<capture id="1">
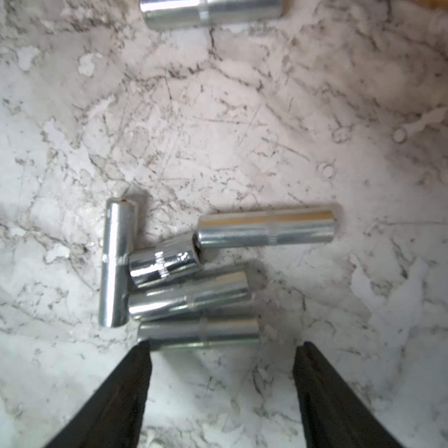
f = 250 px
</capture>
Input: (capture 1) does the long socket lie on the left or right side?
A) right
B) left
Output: B) left
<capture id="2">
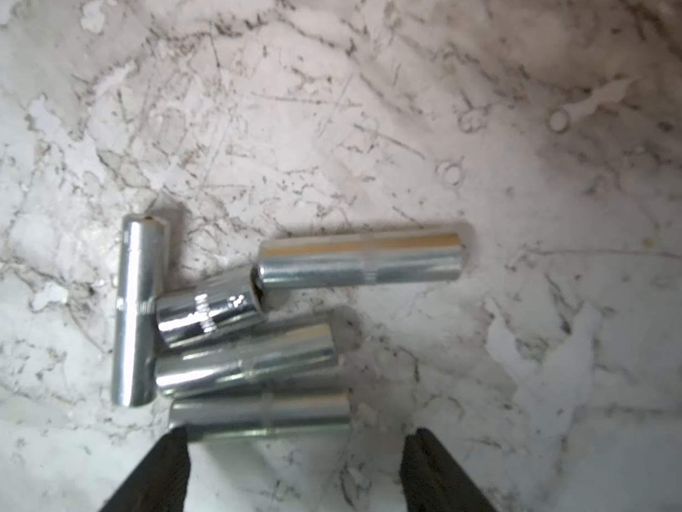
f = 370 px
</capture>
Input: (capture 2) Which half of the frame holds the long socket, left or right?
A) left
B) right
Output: A) left
